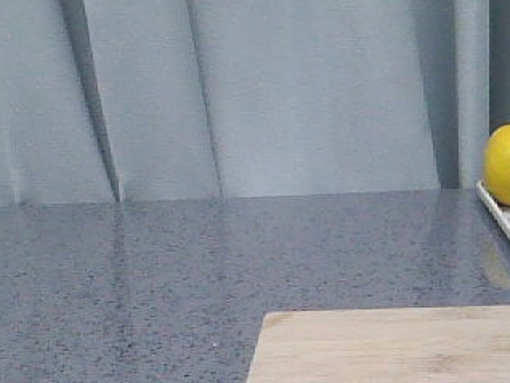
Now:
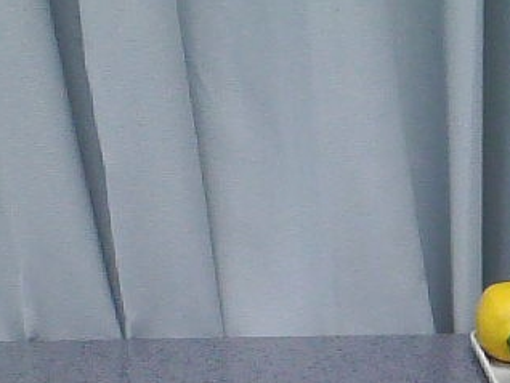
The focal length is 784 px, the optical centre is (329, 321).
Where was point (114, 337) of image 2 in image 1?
[107, 199]
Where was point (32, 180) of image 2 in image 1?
[11, 30]
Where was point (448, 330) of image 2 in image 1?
[454, 186]
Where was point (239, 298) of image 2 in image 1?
[236, 157]
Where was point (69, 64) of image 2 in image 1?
out of view
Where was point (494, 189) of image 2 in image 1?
[502, 30]
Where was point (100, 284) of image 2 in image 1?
[90, 144]
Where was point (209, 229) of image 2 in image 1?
[200, 82]
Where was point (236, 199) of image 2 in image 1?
[227, 47]
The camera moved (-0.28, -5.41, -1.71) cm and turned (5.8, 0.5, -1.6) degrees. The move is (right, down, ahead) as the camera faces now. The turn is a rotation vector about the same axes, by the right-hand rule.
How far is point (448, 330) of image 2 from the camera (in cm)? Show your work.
Same point in image 1: (454, 186)
Lens distortion: small
With the camera's turn undone = (454, 186) rotated by (-5.8, -0.5, 1.6) degrees = (448, 270)
Shift in y = 270 - 330 = -60 px
Pixels from centre = 270 - 321 = -51 px
Depth = (focal length * move down - pixels from centre * move ahead) / shift = (784 * (-5.41) - (-51) * (-1.71)) / (-60) = (-4241.44 - 87.21) / (-60) = -4328.65 / (-60) = 72.1 cm
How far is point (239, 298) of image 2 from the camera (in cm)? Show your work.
Same point in image 1: (236, 157)
Lens distortion: small
With the camera's turn undone = (236, 157) rotated by (-5.8, -0.5, 1.6) degrees = (234, 236)
Shift in y = 236 - 298 = -62 px
Pixels from centre = 236 - 321 = -85 px
Depth = (focal length * move down - pixels from centre * move ahead) / shift = (784 * (-5.41) - (-85) * (-1.71)) / (-62) = (-4241.44 - 145.35) / (-62) = -4386.79 / (-62) = 70.8 cm
